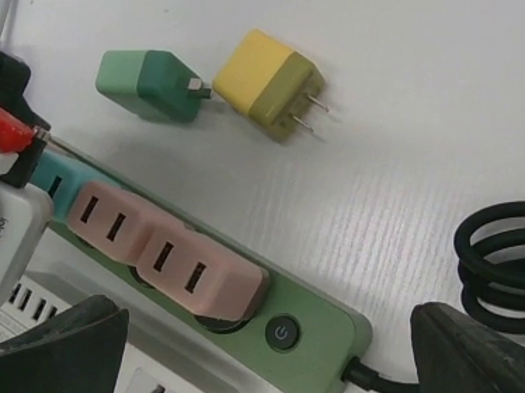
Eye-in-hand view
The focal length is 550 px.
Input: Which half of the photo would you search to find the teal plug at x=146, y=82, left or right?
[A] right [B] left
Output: B
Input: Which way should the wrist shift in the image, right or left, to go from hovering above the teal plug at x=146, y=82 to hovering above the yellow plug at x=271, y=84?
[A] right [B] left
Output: A
